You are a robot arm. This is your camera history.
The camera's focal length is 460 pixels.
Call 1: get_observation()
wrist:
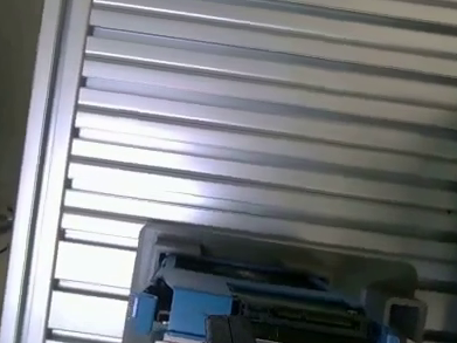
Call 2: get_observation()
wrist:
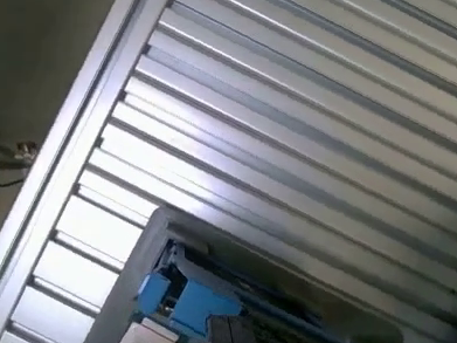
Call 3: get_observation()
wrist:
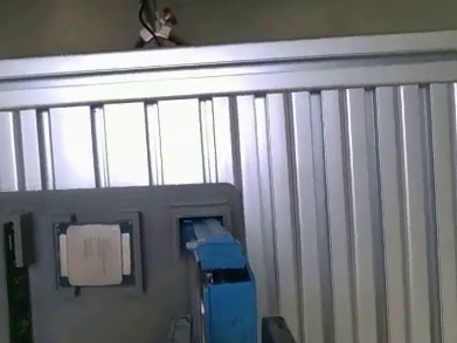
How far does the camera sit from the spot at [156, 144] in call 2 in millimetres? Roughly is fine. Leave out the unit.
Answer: 351
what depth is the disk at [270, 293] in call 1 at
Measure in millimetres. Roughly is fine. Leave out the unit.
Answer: 229
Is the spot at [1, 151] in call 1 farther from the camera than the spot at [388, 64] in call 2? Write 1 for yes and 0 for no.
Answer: 1
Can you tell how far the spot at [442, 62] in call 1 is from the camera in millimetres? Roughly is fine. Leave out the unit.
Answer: 370
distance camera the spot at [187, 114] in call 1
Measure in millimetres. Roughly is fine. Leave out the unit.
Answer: 356
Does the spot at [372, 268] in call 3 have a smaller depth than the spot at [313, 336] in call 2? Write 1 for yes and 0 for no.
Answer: 0
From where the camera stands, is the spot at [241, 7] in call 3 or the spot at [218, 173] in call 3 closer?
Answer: spot at [218, 173] in call 3
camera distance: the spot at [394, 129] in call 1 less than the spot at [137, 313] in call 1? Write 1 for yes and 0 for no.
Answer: 0
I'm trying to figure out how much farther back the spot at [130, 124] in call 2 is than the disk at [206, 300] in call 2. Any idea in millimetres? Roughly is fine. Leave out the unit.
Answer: 158
